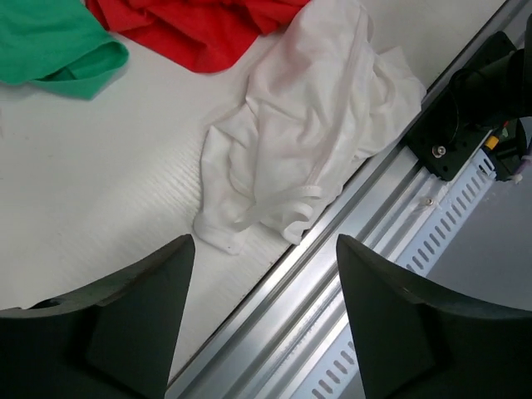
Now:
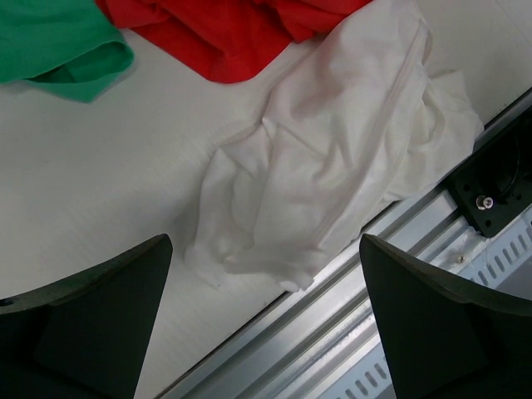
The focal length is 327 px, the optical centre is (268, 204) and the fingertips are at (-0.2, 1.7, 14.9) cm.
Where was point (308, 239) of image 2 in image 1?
[303, 186]
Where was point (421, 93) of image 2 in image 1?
[371, 65]
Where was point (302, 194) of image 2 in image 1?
[291, 152]
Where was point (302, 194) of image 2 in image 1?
[290, 152]
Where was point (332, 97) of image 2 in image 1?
[303, 71]
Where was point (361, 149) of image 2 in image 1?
[333, 110]
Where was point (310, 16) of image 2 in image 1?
[273, 8]
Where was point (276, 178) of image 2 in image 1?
[266, 142]
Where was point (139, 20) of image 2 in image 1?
[130, 23]
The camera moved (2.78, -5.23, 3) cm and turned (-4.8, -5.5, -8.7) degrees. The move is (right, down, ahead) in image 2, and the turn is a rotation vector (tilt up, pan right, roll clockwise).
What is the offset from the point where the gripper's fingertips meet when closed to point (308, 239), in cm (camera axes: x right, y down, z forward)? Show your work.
In image 1: (303, 186)
Lens distortion: small
With the camera's turn undone = (303, 186) rotated by (4.8, 5.5, 8.7) degrees = (340, 166)
Disparity in y = 166 - 239 = -73 px
Pixels from centre = 166 - 204 = -38 px
Depth = (focal length * move down - pixels from centre * move ahead) / disparity = (327 * (-5.23) - (-38) * 3) / (-73) = (-1710.21 - (-114)) / (-73) = -1596.21 / (-73) = 21.9 cm
Right of the camera = (x - centre x) * depth / focal length = (308 - 268) * 21.9 / 327 = 2.7 cm
Down from the camera = (y - centre y) * depth / focal length = (239 - 204) * 21.9 / 327 = 2.3 cm
From the fingertips = (right, down, depth) - fingertips = (2.7, 2.3, 21.9) - (-0.2, 1.7, 14.9) = (2.9, 0.6, 7.0) cm
If I closed now, would that point be between the fingertips? no
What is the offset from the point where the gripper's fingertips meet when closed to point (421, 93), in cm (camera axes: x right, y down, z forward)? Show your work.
In image 1: (371, 65)
Lens distortion: small
With the camera's turn undone = (371, 65) rotated by (4.8, 5.5, 8.7) degrees = (436, 46)
Disparity in y = 46 - 93 = -47 px
Pixels from centre = 46 - 204 = -158 px
Depth = (focal length * move down - pixels from centre * move ahead) / disparity = (327 * (-5.23) - (-158) * 3) / (-47) = (-1710.21 - (-474)) / (-47) = -1236.21 / (-47) = 26.3 cm
Right of the camera: about 12.5 cm
Down from the camera: about -9.1 cm
From the fingertips = (right, down, depth) - fingertips = (12.5, -9.1, 26.3) - (-0.2, 1.7, 14.9) = (12.7, -10.8, 11.4) cm
If I closed now, would that point be between the fingertips? no
